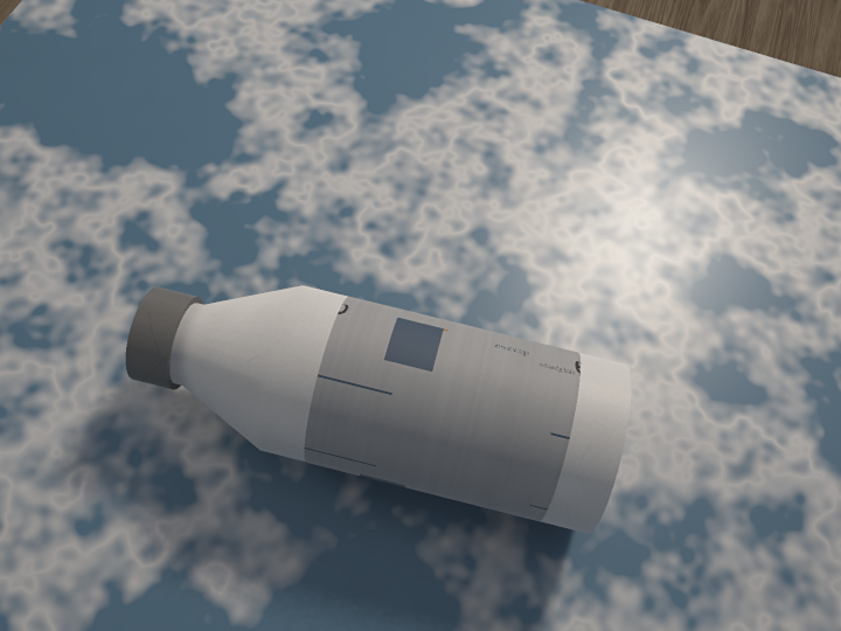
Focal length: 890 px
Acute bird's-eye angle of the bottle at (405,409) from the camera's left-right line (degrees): 13
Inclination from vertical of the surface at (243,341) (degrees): 63
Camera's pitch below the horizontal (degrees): 61
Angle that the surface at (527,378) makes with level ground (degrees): 8
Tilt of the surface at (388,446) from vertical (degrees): 32
